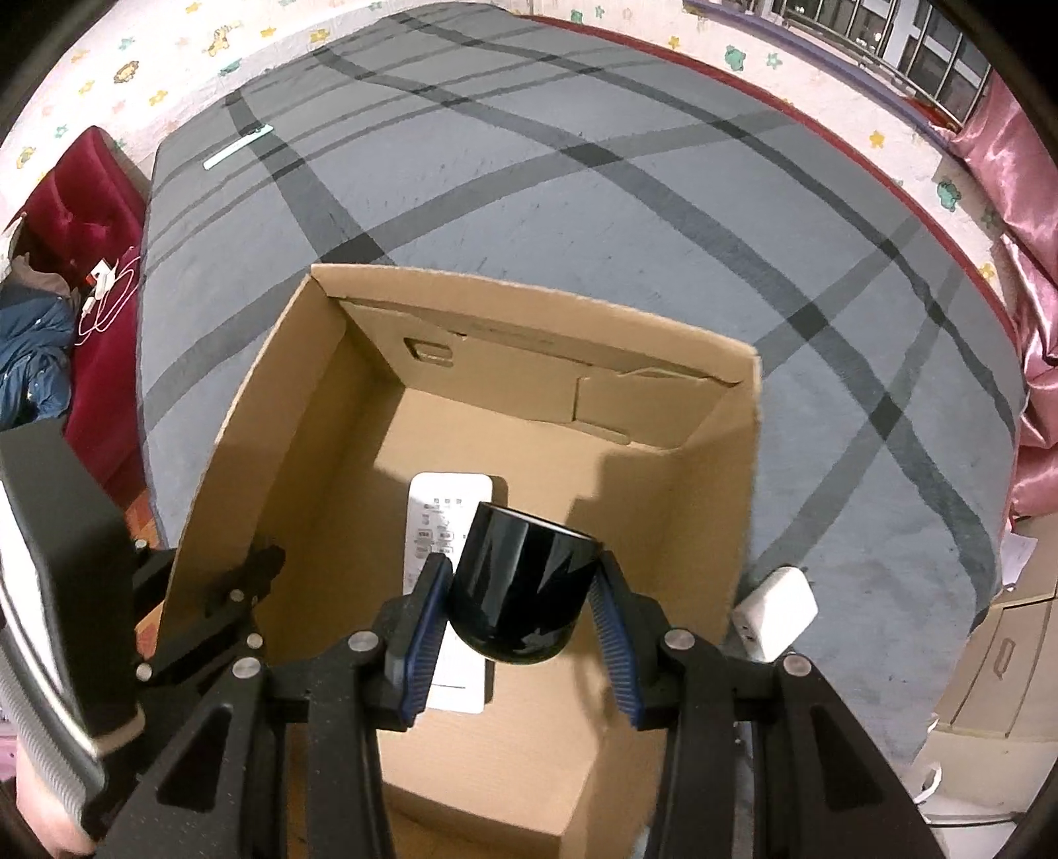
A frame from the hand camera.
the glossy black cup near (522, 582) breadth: 3.8 cm
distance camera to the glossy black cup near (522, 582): 10.5 cm
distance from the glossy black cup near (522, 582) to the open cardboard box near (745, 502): 8.2 cm
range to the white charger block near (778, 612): 19.8 cm
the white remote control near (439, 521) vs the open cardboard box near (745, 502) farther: the white remote control
